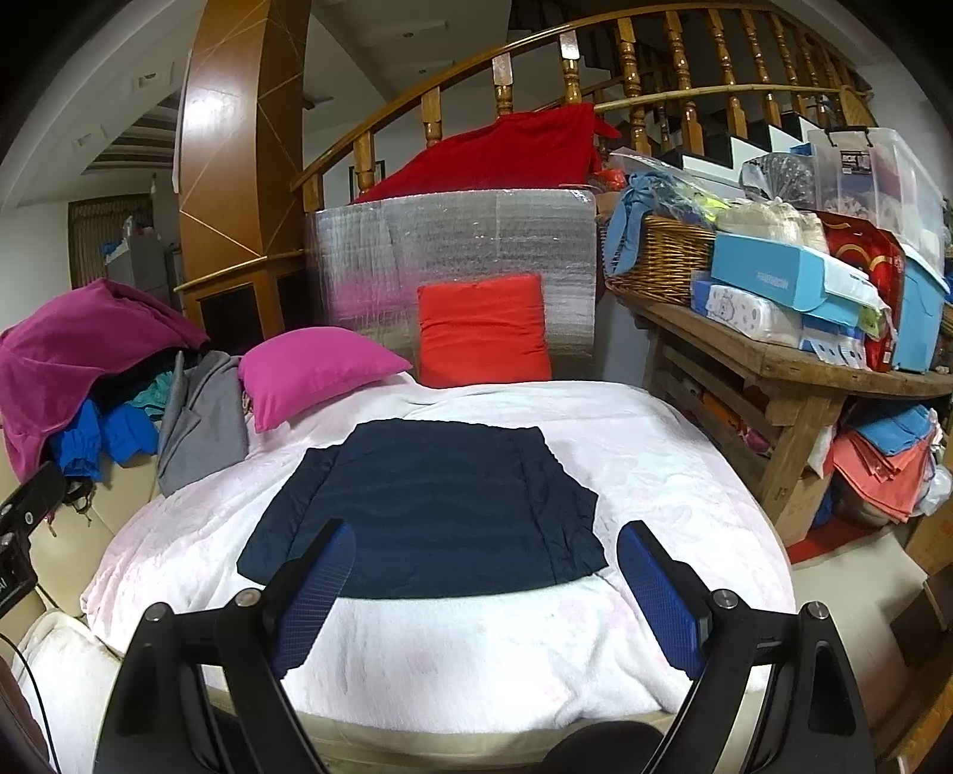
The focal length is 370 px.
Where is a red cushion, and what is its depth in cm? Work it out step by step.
Location: (483, 334)
Endpoints: (420, 335), (545, 327)
Span in pixels = √((545 − 420)² + (335 − 327)²) = 125 px
Actual span ≈ 39.6 cm
Distance from the camera = focal length × actual span ÷ span in pixels = 370 × 39.6 ÷ 125 = 117.2 cm
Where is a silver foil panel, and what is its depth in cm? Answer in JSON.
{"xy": [453, 239], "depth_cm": 110.4}
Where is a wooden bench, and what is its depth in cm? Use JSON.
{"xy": [793, 370], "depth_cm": 45.4}
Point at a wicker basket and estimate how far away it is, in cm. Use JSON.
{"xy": [662, 256], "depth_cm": 74.0}
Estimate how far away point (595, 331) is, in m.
1.25
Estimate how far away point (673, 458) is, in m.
0.65
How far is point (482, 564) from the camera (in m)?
0.42
